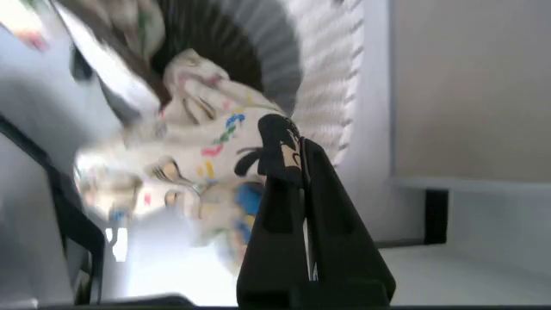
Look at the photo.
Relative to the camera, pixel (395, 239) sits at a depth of 106.6 centimeters.
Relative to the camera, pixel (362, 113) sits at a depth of 100.4 centimeters.
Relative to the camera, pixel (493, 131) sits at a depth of 79.0 centimeters.
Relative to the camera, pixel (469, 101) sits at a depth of 84.5 centimeters.
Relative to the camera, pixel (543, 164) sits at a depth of 69.8 centimeters.
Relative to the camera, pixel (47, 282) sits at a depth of 42.7 centimeters.
